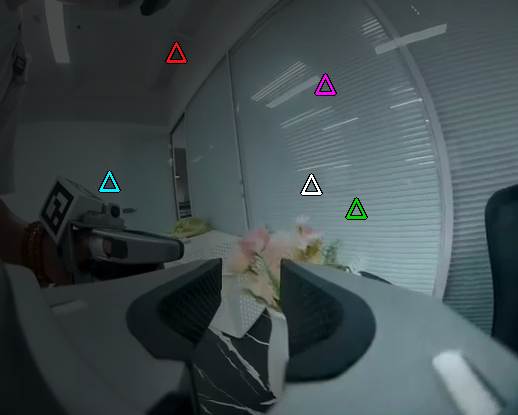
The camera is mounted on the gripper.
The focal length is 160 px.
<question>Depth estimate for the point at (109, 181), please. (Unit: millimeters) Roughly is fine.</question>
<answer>It's about 1910 millimeters away.</answer>
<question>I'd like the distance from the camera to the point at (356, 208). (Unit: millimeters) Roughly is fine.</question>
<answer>639 millimeters, roughly.</answer>
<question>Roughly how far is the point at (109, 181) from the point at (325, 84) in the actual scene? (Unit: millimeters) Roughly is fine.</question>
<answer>~2952 millimeters</answer>
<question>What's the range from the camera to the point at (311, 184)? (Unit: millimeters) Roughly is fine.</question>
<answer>Close to 775 millimeters.</answer>
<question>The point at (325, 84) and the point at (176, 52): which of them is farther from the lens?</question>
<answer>It would be the point at (176, 52).</answer>
